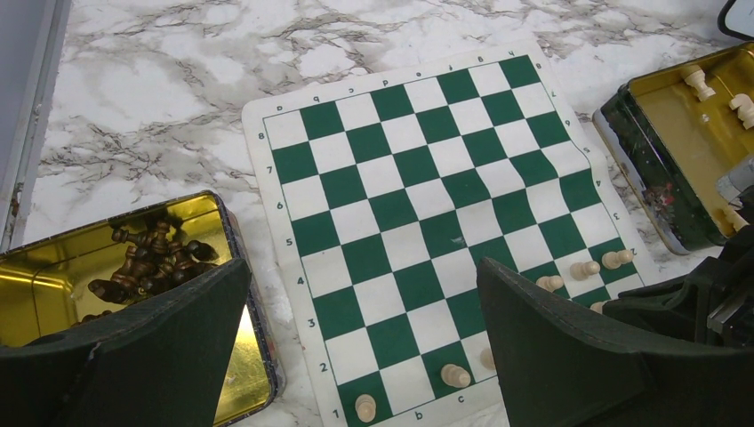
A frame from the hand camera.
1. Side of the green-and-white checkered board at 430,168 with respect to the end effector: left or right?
right
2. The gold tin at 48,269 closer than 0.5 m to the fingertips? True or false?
true
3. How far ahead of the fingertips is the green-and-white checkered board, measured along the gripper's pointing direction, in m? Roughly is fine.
0.20 m
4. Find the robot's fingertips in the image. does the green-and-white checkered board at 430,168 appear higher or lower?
higher
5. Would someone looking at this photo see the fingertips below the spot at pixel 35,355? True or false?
false
